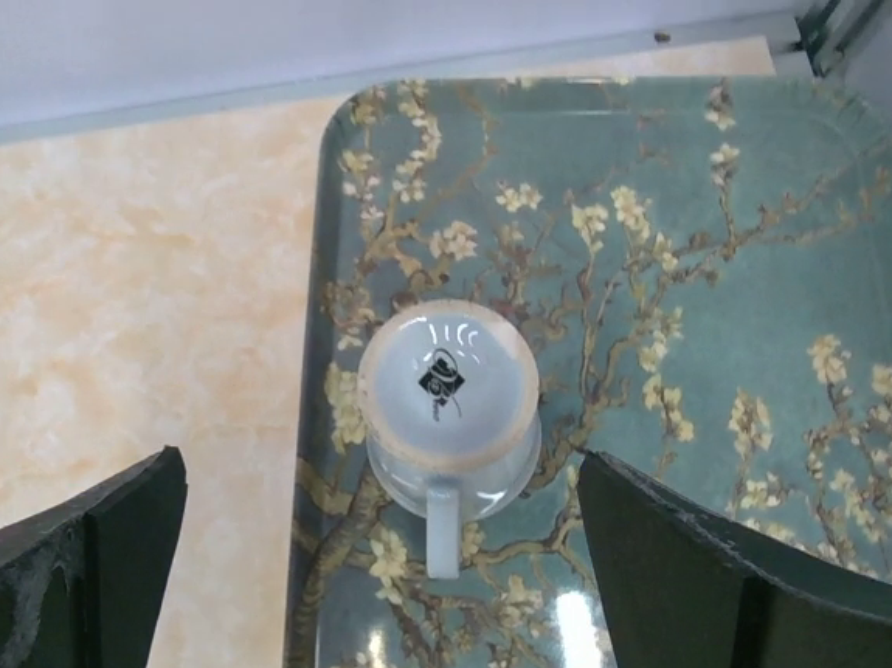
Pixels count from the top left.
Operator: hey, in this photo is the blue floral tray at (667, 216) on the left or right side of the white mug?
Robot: right
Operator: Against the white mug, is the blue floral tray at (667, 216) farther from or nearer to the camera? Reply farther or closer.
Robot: farther
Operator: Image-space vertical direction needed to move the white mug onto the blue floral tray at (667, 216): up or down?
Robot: up
